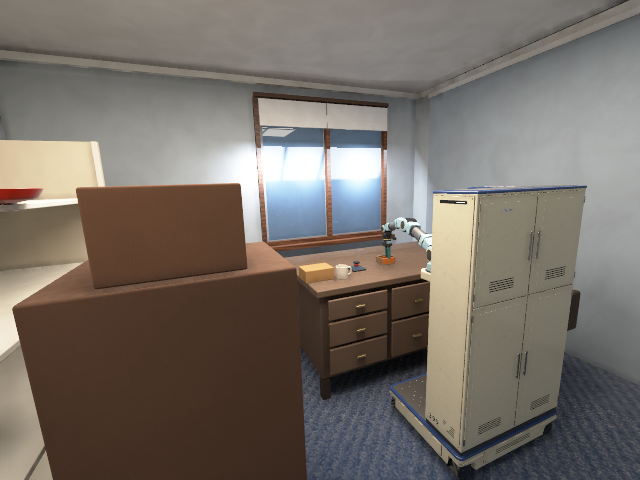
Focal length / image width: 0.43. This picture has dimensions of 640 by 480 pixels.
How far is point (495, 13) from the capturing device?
213.5cm

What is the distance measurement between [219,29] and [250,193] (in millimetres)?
1574

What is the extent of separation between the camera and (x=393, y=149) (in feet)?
13.153

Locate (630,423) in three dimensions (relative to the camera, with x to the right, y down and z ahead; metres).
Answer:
(1.911, 1.130, 1.794)

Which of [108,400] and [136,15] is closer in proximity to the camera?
[108,400]

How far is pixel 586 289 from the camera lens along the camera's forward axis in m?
2.356

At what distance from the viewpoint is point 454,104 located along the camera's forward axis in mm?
3358

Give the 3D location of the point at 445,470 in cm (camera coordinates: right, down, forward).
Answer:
(66.4, 121.9, 154.1)

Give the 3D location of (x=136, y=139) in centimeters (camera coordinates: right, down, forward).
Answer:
(-181.6, -99.5, 288.5)

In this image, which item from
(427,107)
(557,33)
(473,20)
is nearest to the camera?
(473,20)

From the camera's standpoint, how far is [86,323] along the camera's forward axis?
824mm

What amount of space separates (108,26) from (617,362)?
14.950 ft

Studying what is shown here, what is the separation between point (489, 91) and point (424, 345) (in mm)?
2584

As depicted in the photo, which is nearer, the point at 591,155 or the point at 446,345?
the point at 446,345

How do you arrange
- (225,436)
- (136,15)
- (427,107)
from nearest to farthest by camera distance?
(225,436)
(136,15)
(427,107)

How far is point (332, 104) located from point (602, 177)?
8.594 feet

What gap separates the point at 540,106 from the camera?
2.534 m

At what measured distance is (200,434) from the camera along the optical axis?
100.0 centimetres

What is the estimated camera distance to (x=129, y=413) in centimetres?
90.4

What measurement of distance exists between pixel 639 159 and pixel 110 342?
3149 millimetres

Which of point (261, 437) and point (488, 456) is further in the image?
point (488, 456)

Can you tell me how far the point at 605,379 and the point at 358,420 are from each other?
1.924 metres

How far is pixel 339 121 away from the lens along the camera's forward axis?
11.619 feet
